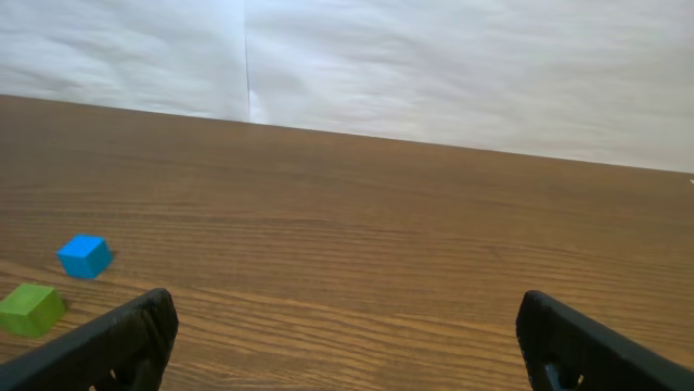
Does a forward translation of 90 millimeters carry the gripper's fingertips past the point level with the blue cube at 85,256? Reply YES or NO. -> NO
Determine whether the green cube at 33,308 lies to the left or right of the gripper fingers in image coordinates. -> left
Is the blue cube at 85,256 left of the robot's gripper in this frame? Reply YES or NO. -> YES
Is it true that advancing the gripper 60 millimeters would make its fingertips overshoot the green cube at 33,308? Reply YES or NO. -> NO
